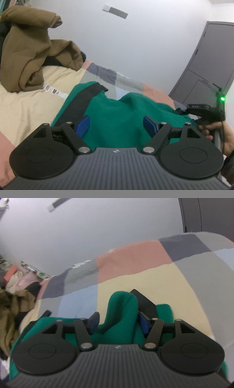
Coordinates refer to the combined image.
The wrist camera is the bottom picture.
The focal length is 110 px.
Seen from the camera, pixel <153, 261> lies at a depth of 30 cm.
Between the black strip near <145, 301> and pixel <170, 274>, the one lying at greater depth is pixel <170, 274>.
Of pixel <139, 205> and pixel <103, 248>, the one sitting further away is pixel <103, 248>.
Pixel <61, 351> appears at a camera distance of 5 cm.
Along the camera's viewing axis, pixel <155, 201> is 100 cm out.
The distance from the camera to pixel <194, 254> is 26 cm.
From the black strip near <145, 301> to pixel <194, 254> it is 22 cm.
